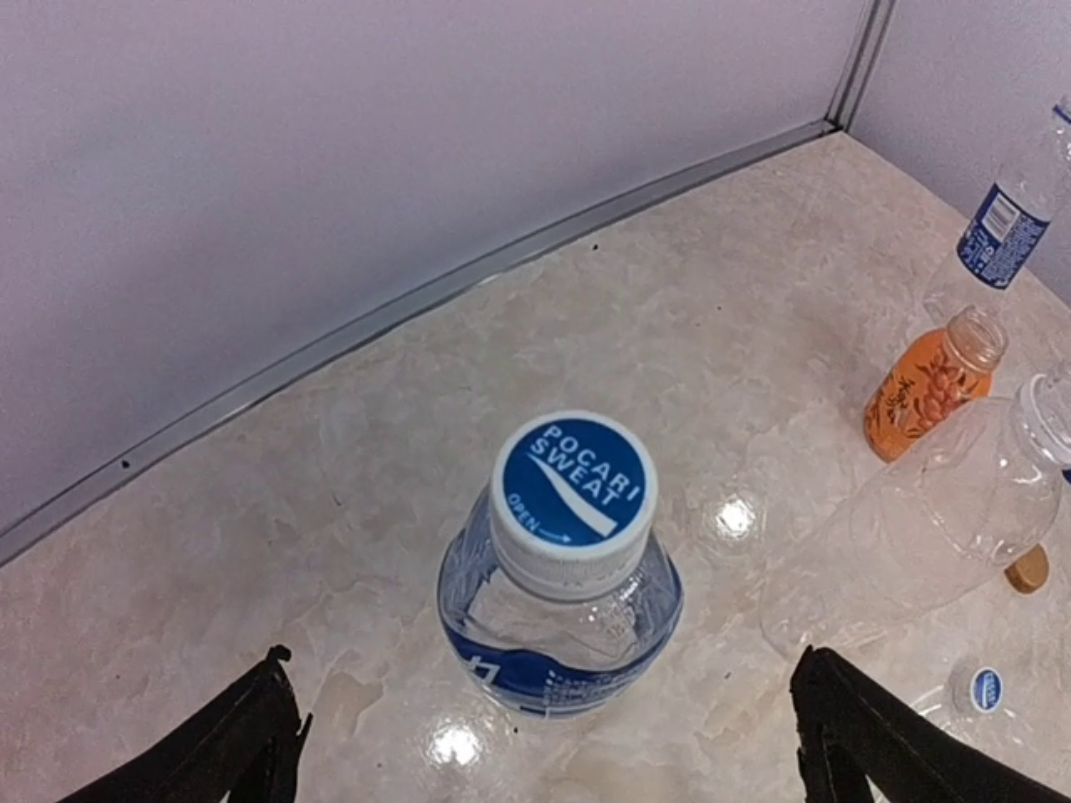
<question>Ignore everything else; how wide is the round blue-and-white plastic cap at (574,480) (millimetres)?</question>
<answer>Around 28 mm.</answer>
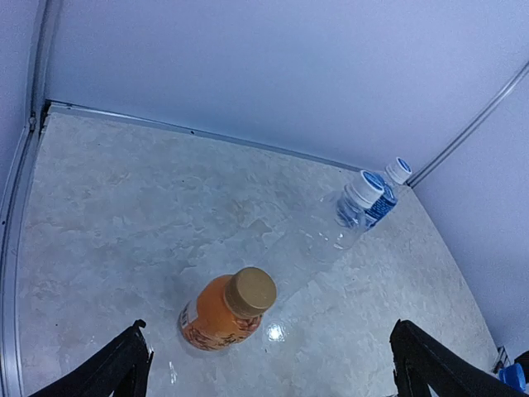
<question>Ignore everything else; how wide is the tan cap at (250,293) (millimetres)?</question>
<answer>Around 43 mm.</answer>
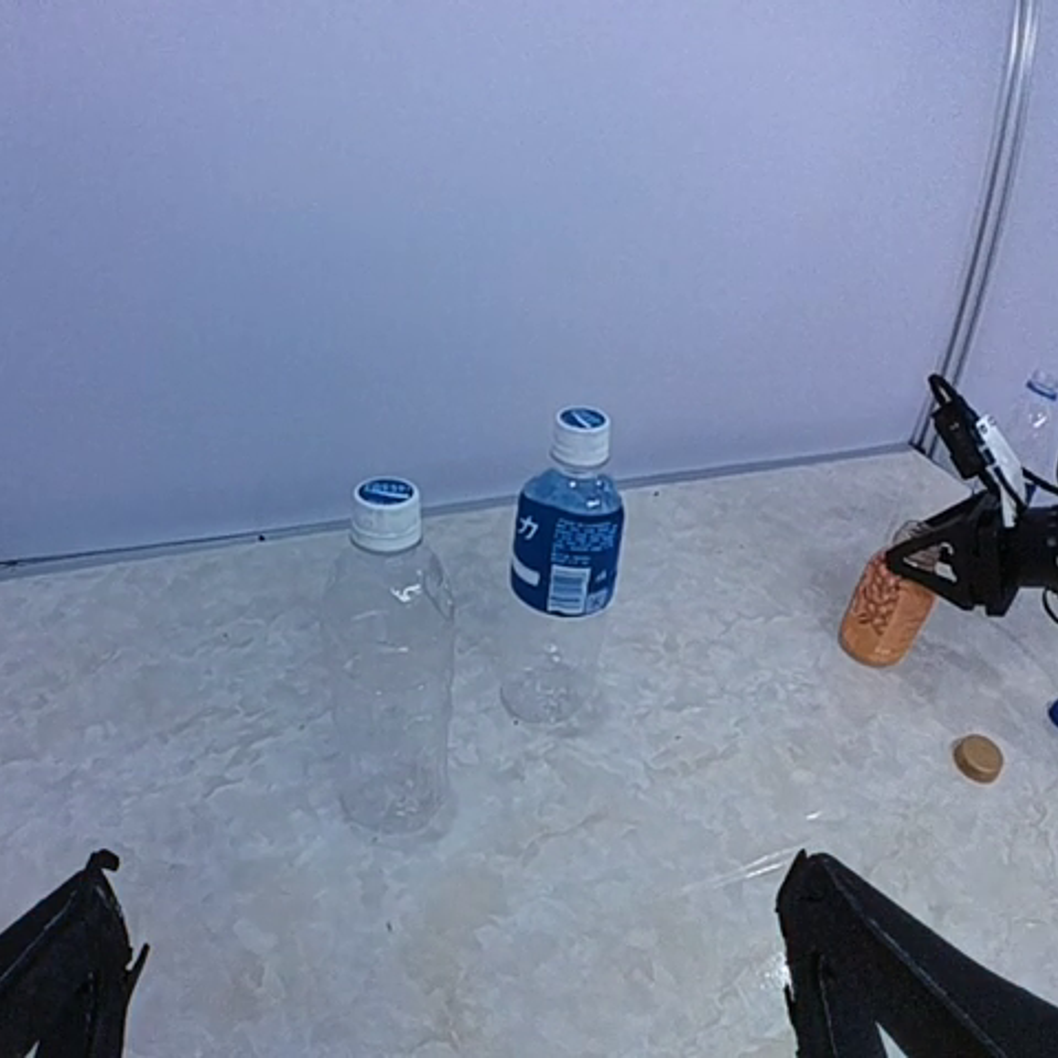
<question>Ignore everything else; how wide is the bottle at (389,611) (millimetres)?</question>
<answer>Around 60 mm.</answer>
